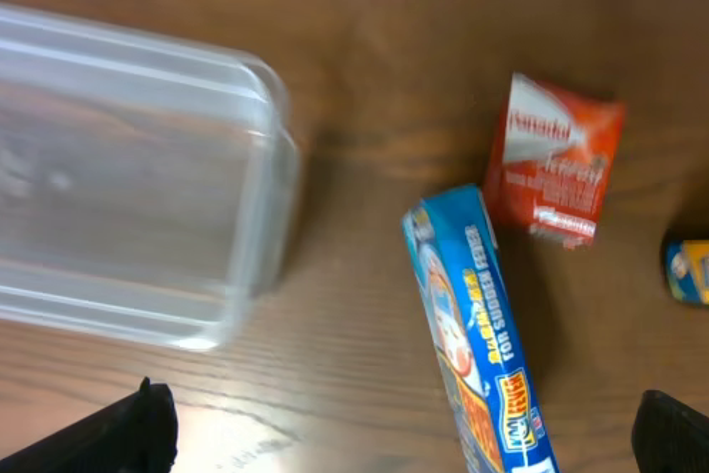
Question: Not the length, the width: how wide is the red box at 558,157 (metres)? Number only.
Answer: 0.070

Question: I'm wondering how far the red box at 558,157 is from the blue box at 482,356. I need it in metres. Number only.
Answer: 0.133

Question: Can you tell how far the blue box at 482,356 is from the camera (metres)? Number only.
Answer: 0.198

